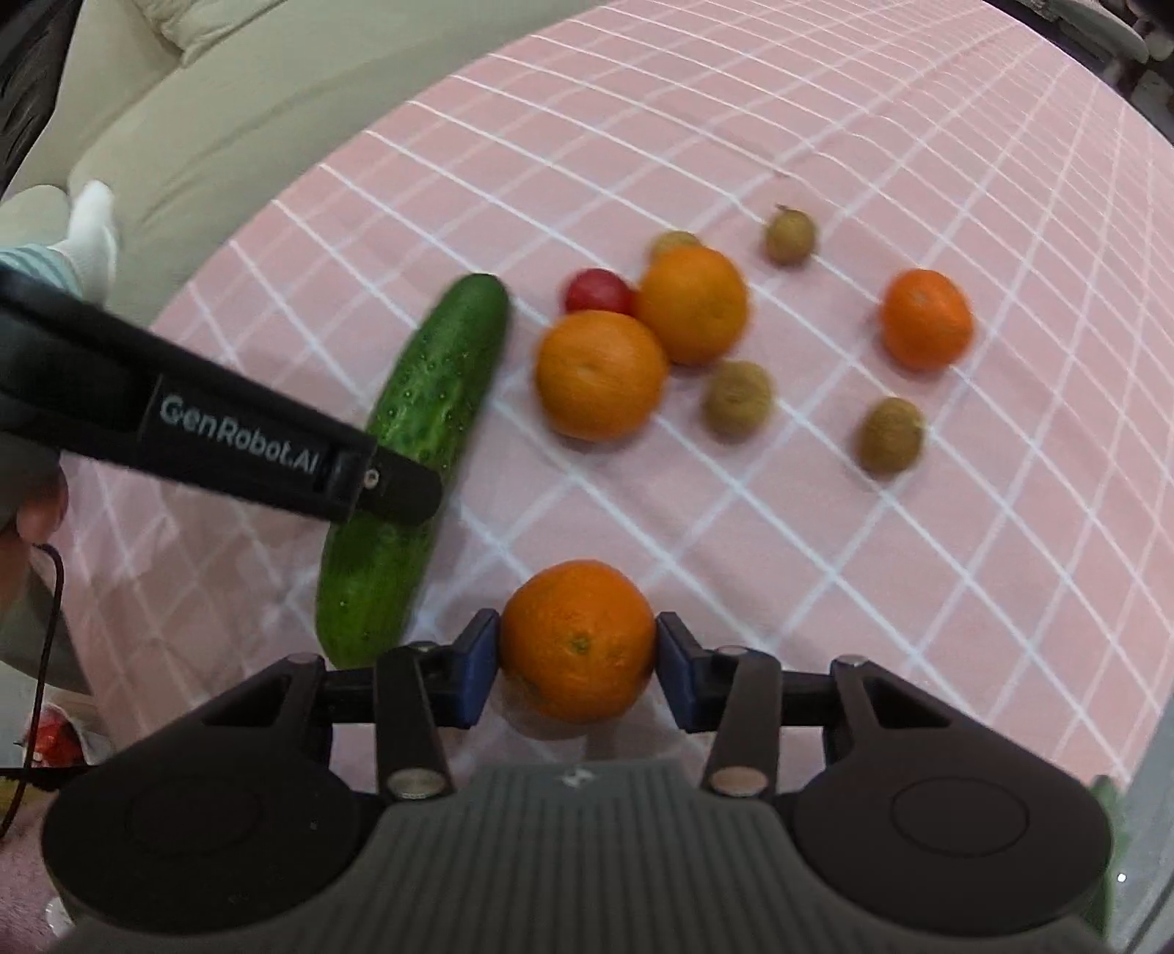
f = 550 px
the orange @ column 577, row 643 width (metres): 0.037
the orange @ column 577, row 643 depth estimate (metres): 0.121
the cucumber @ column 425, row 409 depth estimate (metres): 0.178
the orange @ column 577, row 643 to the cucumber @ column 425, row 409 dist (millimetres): 99
